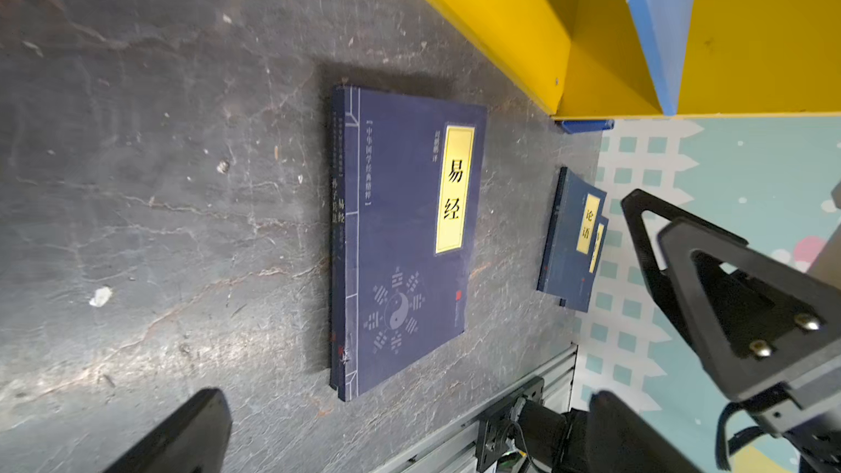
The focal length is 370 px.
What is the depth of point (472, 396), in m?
0.428
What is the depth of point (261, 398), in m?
0.220
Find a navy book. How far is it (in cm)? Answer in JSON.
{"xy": [406, 143], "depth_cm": 24.7}
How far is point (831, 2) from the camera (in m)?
0.353
